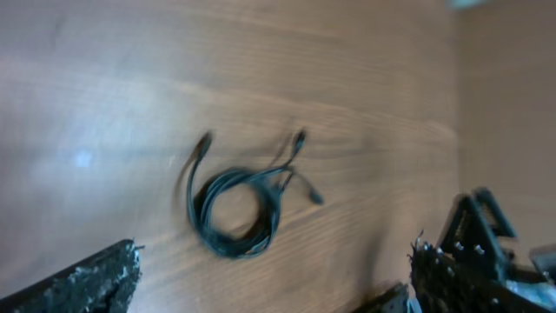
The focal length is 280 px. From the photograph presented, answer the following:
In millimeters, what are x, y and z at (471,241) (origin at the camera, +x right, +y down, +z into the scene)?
(239, 105, 347)

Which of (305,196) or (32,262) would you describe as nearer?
(32,262)

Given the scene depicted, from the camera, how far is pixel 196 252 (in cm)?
31.9

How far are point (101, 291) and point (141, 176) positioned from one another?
223mm

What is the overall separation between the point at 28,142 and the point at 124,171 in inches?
2.96

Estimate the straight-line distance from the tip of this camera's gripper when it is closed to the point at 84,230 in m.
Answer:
0.23

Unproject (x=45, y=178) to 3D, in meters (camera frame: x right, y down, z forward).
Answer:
(-0.194, 0.018, 0.233)

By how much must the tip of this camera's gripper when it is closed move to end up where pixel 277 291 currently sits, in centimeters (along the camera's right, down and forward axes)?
(-0.1, 15.5, 29.9)

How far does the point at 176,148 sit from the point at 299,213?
207 mm

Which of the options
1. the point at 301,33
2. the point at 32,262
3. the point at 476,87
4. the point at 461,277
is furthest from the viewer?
the point at 476,87

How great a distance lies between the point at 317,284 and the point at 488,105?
755 mm

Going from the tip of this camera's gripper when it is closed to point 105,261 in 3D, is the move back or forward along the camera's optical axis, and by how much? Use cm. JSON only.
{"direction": "back", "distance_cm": 1.8}

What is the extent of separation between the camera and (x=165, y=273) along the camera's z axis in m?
0.29

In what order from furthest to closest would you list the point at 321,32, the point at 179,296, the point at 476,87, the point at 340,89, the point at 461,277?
the point at 476,87, the point at 340,89, the point at 321,32, the point at 179,296, the point at 461,277

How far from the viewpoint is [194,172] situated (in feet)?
1.04

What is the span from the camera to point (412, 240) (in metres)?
0.67

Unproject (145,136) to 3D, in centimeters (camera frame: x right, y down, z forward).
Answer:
(-13.5, -2.0, 28.4)

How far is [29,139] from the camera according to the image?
8.92 inches

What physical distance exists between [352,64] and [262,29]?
0.21 metres

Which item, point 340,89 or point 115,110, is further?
point 340,89

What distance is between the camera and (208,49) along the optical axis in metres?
0.33

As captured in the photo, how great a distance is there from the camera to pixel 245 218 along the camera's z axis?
361 millimetres

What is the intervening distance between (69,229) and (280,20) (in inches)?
14.06

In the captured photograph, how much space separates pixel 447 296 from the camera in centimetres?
7.7

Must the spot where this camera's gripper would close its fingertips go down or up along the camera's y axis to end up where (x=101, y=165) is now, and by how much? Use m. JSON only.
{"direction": "up", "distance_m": 0.026}

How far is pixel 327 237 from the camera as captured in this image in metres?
0.47
